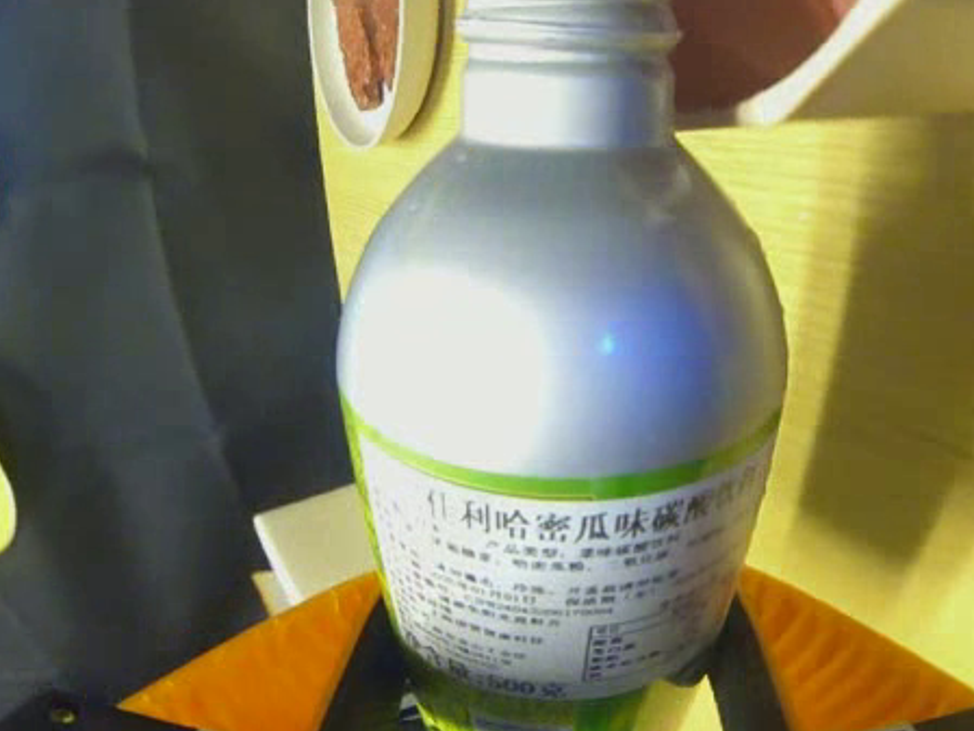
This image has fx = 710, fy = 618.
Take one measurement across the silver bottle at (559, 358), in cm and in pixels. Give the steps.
True size ≈ 5.8 cm
Opposite edges: (344, 410), (779, 305)
Apparent size = √((779 − 344)² + (410 − 305)²) = 447 px
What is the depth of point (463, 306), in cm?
7.8
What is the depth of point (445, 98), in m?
0.43
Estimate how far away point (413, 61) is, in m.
0.39
